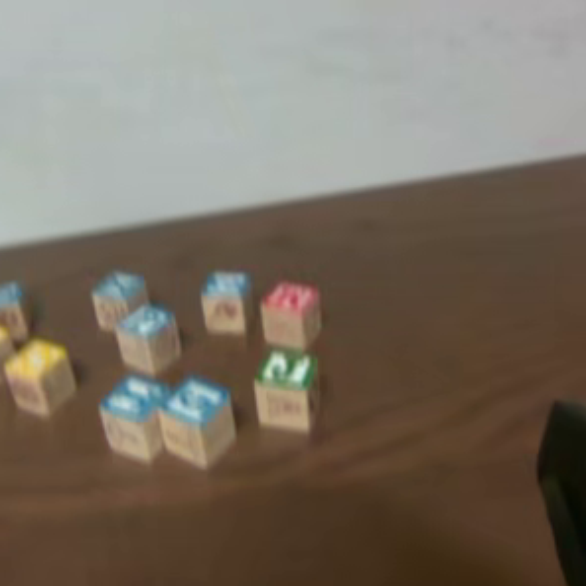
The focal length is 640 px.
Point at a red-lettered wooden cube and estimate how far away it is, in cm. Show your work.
Location: (293, 302)
Opposite edges: (263, 315), (320, 315)
Size in the image = 320 − 263 = 57 px
True size ≈ 3.7 cm
Depth = focal length × true size / size in the image = 640 × 3.7 / 57 = 41.5 cm
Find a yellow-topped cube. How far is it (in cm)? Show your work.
Location: (38, 375)
Opposite edges: (13, 400), (66, 355)
Size in the image = √((66 − 13)² + (400 − 355)²) = 70 px
True size ≈ 4.5 cm
Depth = focal length × true size / size in the image = 640 × 4.5 / 70 = 41.1 cm
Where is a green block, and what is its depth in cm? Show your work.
Location: (289, 369)
Opposite edges: (262, 366), (317, 371)
Size in the image = √((317 − 262)² + (371 − 366)²) = 55 px
True size ≈ 3.1 cm
Depth = focal length × true size / size in the image = 640 × 3.1 / 55 = 36.1 cm
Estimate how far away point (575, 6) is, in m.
0.578
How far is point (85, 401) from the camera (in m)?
0.406
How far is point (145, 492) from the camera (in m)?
0.333
